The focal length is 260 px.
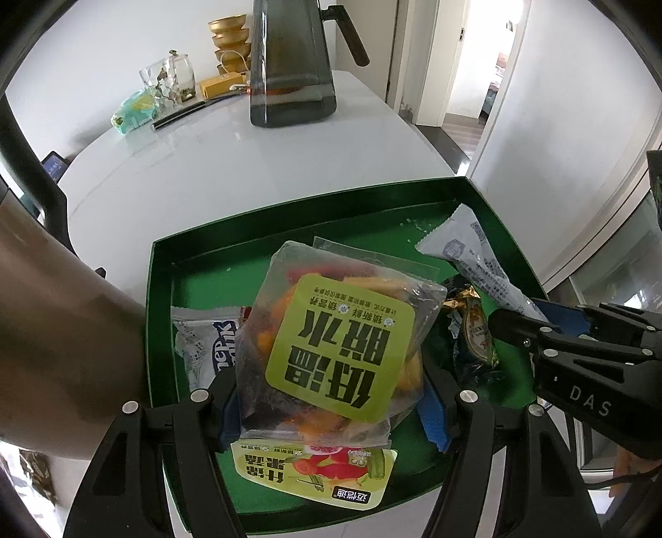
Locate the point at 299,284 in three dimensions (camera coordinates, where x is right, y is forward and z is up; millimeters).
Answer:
(-10, 81, -2)

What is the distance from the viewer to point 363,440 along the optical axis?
0.078m

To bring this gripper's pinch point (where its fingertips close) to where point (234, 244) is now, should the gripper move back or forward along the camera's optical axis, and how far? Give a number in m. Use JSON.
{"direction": "forward", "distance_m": 0.071}

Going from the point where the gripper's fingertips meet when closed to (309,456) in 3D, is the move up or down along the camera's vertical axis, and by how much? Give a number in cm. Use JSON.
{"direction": "down", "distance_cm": 3.3}

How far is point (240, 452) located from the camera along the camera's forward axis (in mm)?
80

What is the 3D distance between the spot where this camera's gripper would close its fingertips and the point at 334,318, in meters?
0.060

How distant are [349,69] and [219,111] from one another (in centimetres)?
190.8

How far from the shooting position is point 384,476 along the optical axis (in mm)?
76

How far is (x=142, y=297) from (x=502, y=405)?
0.313 metres

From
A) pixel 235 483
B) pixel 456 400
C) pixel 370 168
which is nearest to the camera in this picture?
pixel 456 400

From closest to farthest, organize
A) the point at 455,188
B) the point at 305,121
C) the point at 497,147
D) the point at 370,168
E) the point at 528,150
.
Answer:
the point at 455,188 < the point at 370,168 < the point at 305,121 < the point at 528,150 < the point at 497,147

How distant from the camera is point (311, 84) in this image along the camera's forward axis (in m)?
0.275

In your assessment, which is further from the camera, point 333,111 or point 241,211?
point 333,111

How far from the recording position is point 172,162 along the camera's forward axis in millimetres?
281

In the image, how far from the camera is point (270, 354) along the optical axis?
7.9 centimetres

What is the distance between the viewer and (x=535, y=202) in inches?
34.72

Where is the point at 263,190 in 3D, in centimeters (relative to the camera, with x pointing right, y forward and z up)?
(-7.1, 24.5, 9.2)

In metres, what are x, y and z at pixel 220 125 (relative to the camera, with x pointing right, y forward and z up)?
(-0.181, 0.327, 0.248)

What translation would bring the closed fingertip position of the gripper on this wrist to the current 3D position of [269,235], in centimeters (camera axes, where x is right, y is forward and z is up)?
(-5.2, 7.5, 7.1)

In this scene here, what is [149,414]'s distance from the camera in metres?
0.062

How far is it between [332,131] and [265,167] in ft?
0.377

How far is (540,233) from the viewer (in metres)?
0.895

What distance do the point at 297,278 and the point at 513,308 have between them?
123mm

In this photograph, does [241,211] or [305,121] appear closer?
[241,211]

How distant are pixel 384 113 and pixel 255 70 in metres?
0.214

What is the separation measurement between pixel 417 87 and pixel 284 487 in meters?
2.326

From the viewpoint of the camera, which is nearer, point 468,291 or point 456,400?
point 456,400
